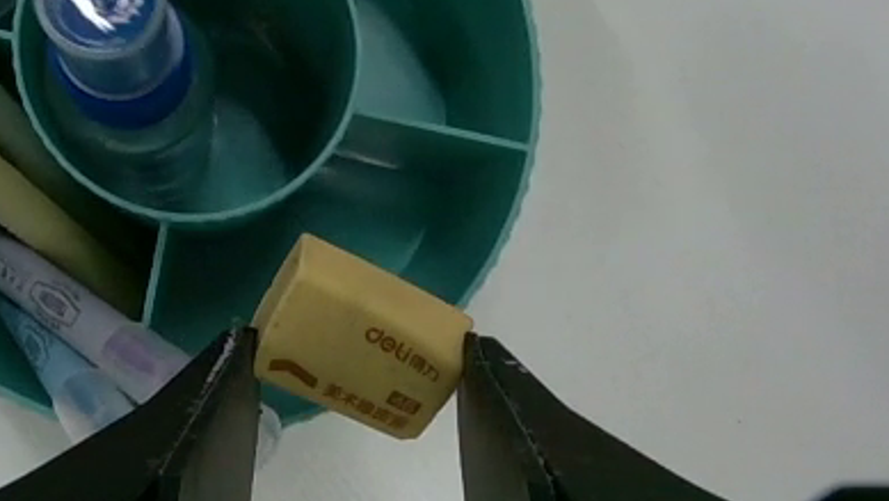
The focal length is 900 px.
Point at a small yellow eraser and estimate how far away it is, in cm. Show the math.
Location: (355, 339)
Edges: (329, 406), (390, 276)
Span in the image = sqrt((390 - 329)^2 + (406 - 276)^2) = 144 px
Actual span: about 2.4 cm
Distance from the camera = focal length * actual span / span in the image = 900 * 2.4 / 144 = 15.0 cm
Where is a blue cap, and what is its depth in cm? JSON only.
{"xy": [101, 3], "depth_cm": 13.9}
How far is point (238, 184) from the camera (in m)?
0.248
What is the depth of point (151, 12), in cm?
14.1
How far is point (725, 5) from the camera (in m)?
0.307
